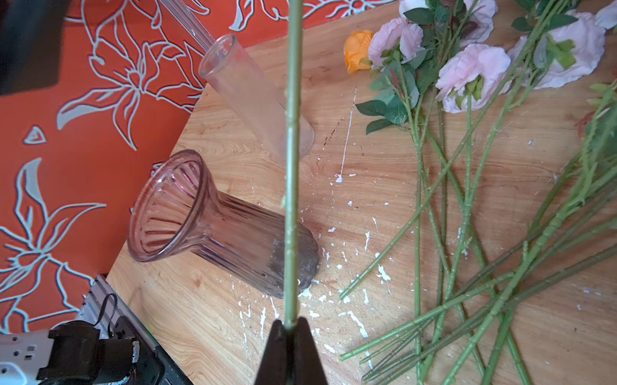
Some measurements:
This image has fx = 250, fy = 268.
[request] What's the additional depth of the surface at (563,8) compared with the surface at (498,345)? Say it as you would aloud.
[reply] Two inches.
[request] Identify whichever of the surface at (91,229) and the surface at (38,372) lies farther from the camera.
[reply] The surface at (91,229).
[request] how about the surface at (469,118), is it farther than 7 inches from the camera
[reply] Yes.
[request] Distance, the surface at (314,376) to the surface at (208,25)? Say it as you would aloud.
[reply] Thirty-six inches.
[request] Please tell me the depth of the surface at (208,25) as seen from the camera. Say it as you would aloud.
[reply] Twenty-nine inches.
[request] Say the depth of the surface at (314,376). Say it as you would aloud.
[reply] Three inches.
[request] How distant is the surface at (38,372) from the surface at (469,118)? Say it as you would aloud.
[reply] Twenty-five inches.
